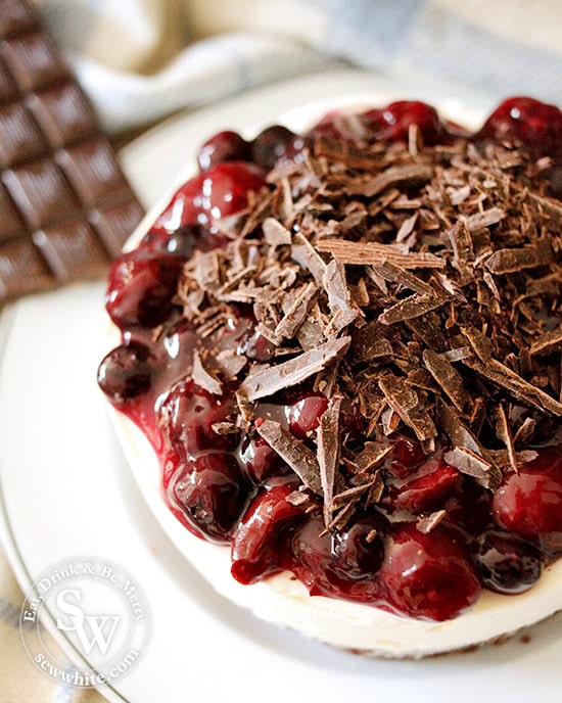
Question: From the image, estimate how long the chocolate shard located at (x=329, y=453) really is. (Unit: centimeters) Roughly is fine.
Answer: 3 centimeters

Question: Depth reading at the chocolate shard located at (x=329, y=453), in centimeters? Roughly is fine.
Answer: 29 centimeters

